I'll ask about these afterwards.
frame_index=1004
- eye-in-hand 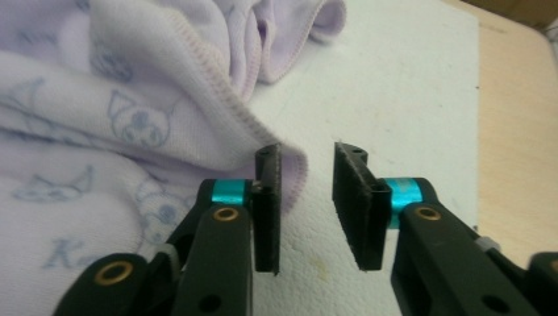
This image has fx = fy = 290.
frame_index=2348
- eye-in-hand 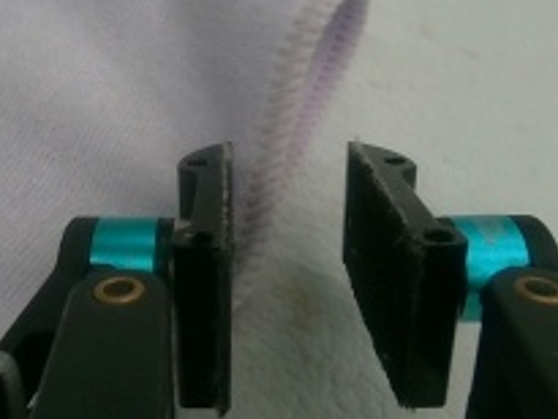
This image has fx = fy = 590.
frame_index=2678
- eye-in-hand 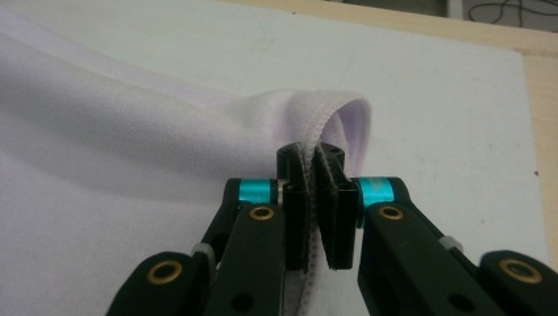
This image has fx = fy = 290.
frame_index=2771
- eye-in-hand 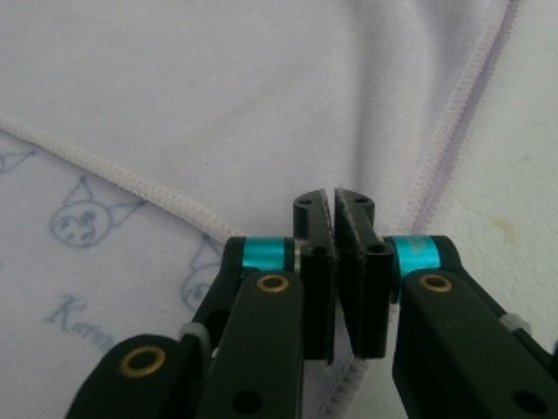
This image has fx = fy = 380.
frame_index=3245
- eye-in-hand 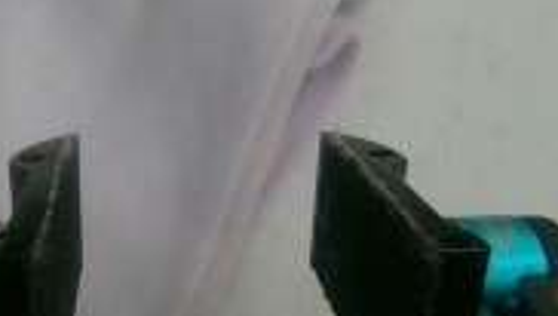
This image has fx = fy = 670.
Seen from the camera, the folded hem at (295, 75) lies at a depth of 192 millimetres.
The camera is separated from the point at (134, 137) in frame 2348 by 105 millimetres.
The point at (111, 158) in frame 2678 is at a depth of 175 millimetres.
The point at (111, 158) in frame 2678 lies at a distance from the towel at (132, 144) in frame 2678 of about 20 millimetres.
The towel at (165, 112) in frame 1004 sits 116 millimetres from the camera.
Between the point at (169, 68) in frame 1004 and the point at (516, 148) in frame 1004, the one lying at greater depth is the point at (516, 148) in frame 1004.
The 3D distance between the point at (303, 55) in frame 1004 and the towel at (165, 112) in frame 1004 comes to 121 millimetres.
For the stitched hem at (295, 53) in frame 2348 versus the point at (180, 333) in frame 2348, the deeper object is the stitched hem at (295, 53) in frame 2348.
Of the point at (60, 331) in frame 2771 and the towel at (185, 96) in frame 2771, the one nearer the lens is the point at (60, 331) in frame 2771.
